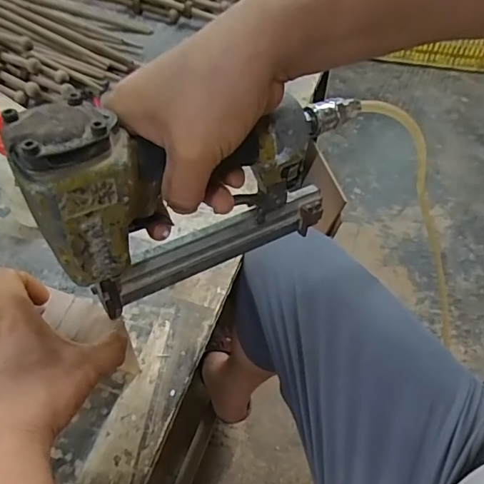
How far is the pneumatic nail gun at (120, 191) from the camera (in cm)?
32.6
